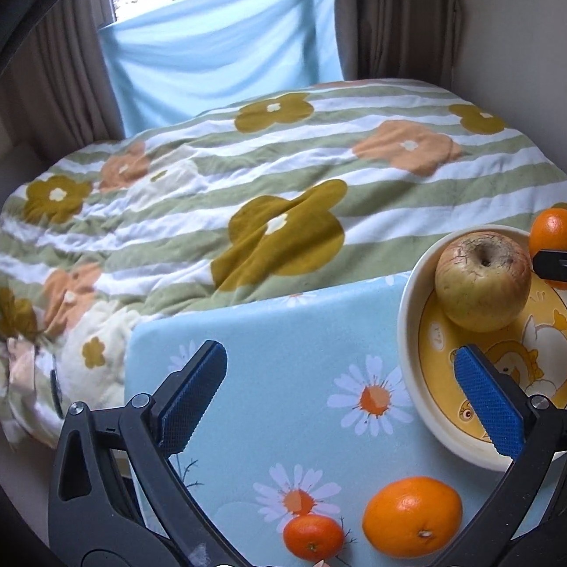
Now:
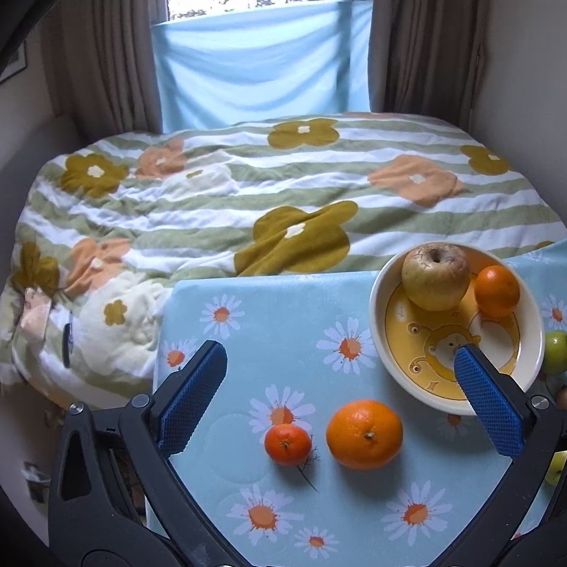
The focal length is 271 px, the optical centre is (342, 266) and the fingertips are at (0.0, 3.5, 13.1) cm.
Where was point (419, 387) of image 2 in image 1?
[473, 439]
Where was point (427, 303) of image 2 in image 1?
[479, 325]
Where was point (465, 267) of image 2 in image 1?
[527, 269]
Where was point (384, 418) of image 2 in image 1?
[440, 506]
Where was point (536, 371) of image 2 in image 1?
out of view
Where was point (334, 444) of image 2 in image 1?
[377, 545]
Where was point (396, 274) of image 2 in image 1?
[427, 283]
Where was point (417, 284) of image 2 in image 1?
[467, 304]
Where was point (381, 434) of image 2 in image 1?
[439, 527]
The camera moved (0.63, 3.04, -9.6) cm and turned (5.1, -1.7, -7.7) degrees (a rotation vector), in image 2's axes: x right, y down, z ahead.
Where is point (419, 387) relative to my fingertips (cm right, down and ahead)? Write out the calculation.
In image 1: (473, 439)
Lens distortion: too large to triangulate
Depth by eye ~ 22.2 cm
Right of the camera ~ 7.0 cm
Down from the camera ~ 11.0 cm
From the fingertips = (right, down, depth) - fingertips = (7.0, 11.0, 22.2) - (0.0, 3.5, 13.1) = (7.0, 7.5, 9.1) cm
Between the fingers? no
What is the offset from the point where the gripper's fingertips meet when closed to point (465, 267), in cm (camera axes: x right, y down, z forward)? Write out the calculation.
In image 1: (527, 269)
Lens distortion: too large to triangulate
Depth by eye ~ 23.9 cm
Right of the camera ~ 11.7 cm
Down from the camera ~ 0.1 cm
From the fingertips = (right, down, depth) - fingertips = (11.7, 0.1, 23.9) - (0.0, 3.5, 13.1) = (11.7, -3.4, 10.8) cm
Between the fingers? no
